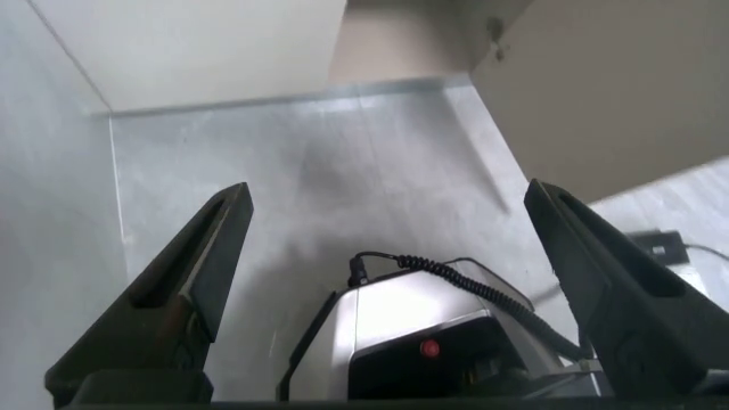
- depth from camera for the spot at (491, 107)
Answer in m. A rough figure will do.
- 0.91 metres.
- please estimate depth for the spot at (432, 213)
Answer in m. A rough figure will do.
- I'd say 0.90 metres.
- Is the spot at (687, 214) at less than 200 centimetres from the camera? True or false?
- True.
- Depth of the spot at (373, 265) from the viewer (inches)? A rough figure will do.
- I'd estimate 24 inches.
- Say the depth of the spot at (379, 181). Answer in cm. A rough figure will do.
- Roughly 88 centimetres from the viewpoint.
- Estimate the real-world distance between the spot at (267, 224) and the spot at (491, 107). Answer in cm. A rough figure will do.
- My estimate is 61 centimetres.
